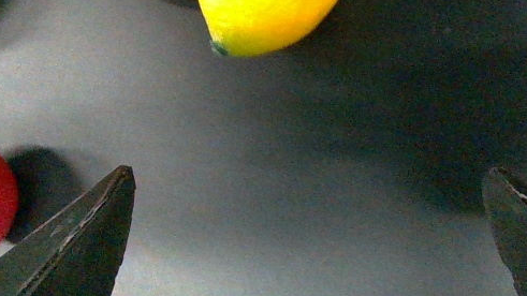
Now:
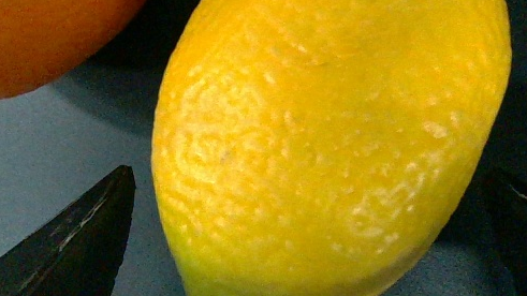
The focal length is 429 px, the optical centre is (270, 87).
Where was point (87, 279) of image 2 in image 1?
on the gripper
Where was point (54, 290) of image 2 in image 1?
on the gripper
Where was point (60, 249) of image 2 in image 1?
on the gripper
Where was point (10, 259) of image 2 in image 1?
on the gripper
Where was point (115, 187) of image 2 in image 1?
on the gripper
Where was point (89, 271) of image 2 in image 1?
on the gripper
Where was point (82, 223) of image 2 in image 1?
on the gripper
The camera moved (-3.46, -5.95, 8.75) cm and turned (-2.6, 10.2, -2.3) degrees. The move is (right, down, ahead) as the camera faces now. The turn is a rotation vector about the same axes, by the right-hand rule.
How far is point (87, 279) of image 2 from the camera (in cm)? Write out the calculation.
In image 1: it moves with the camera, so can't triangulate
Depth ≈ 7.9 cm
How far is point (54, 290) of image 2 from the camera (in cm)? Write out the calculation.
In image 1: it moves with the camera, so can't triangulate
Depth ≈ 6.9 cm
